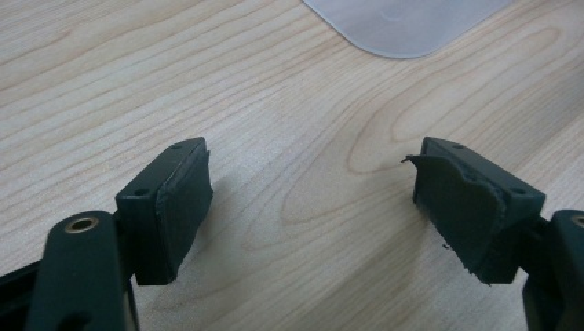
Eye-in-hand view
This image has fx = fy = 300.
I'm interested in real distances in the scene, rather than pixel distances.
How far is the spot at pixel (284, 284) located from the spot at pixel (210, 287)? approx 0.023 m
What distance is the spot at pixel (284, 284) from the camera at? It's 0.094 m away.
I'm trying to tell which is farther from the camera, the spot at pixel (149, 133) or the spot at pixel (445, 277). That would be the spot at pixel (149, 133).
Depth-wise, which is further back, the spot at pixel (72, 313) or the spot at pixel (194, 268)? The spot at pixel (194, 268), it's more distant.
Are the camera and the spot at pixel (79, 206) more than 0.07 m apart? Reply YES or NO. YES
